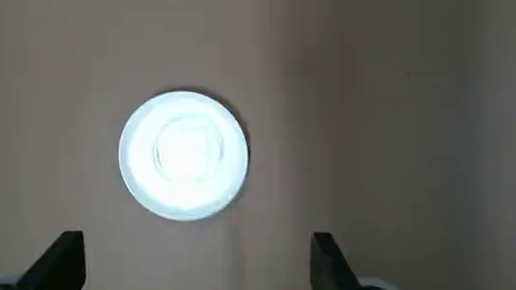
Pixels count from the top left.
The gap from the gripper tips to the white disc near (182, 142) is around 411 mm.
